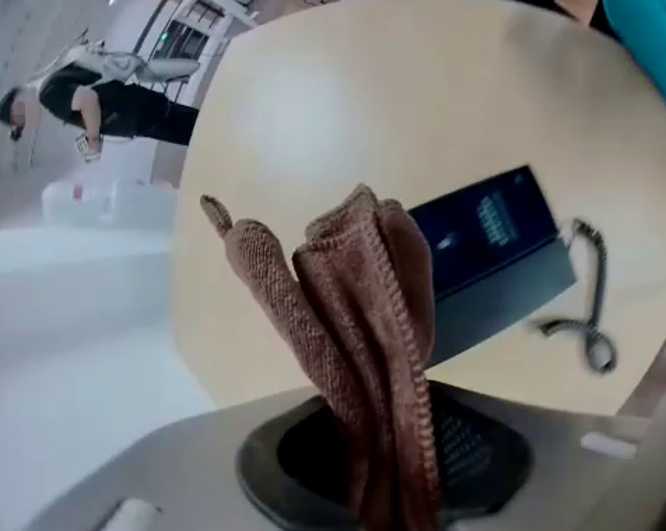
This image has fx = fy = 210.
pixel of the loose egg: no loose egg visible
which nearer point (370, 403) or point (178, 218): point (370, 403)
